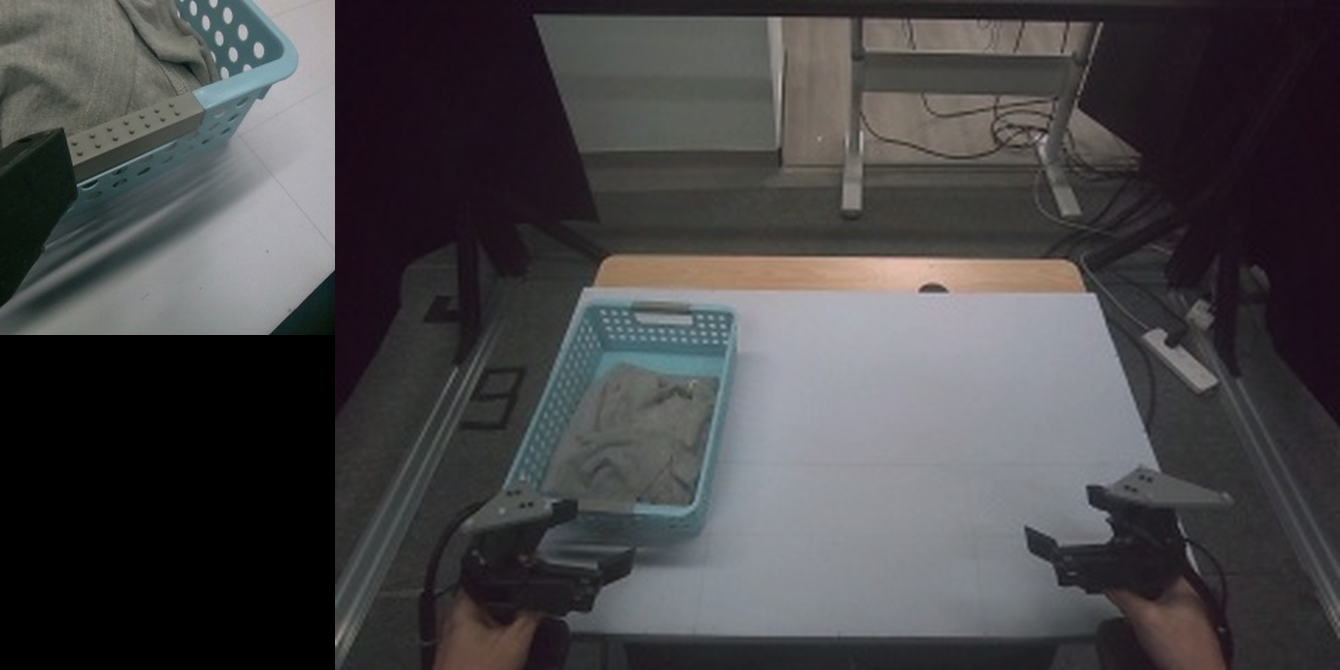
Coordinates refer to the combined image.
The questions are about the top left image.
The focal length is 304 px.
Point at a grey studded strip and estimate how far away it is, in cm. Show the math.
Pixel: (136, 133)
Opposite edges: (128, 115), (143, 154)
Size in pixels = √((143 − 128)² + (154 − 115)²) = 42 px
Physical size ≈ 1.6 cm
Depth = focal length × physical size / size in pixels = 304 × 1.6 / 42 = 11.6 cm
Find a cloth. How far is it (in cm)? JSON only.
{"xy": [36, 66], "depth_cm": 14.5}
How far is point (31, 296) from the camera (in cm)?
15.2
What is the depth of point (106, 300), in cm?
15.7
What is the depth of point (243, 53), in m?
0.17
